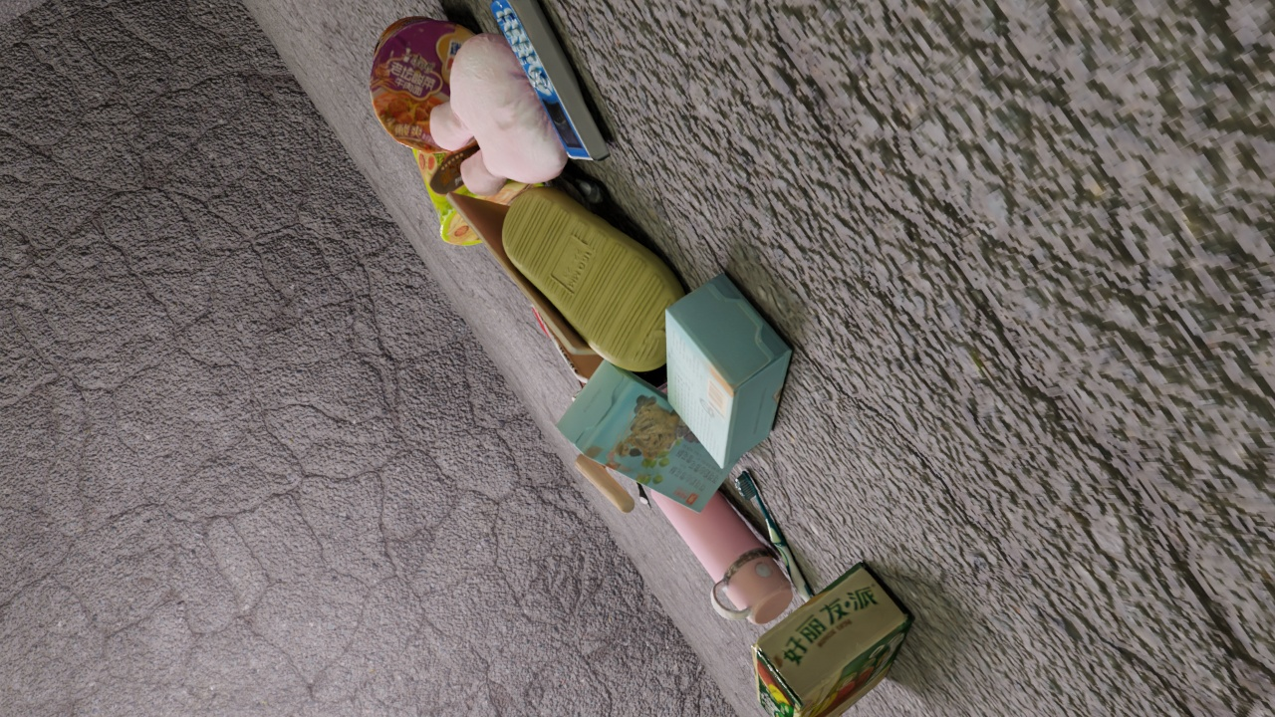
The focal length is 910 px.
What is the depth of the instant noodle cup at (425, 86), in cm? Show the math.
Edge pixels: (432, 18), (400, 143)
Real size ≈ 11.4 cm
Apparent size = √((432 − 400)² + (143 − 18)²) = 129 px
Distance = focal length × real size ÷ apparent size = 910 × 11.4 ÷ 129 = 80.4 cm
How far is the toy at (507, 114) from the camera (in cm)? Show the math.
Edge pixels: (467, 39), (545, 182)
Real size ≈ 13.0 cm
Apparent size = √((545 − 467)² + (182 − 39)²) = 163 px
Distance = focal length × real size ÷ apparent size = 910 × 13.0 ÷ 163 = 72.6 cm
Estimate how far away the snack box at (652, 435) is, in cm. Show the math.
Edge pixels: (577, 393), (718, 489)
Real size ≈ 14.9 cm
Apparent size = √((718 − 577)² + (489 − 393)²) = 171 px
Distance = focal length × real size ÷ apparent size = 910 × 14.9 ÷ 171 = 79.3 cm
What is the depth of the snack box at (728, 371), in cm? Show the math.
Edge pixels: (666, 308), (769, 434)
Real size ≈ 11.8 cm
Apparent size = √((769 − 666)² + (434 − 308)²) = 163 px
Distance = focal length × real size ÷ apparent size = 910 × 11.8 ÷ 163 = 65.9 cm
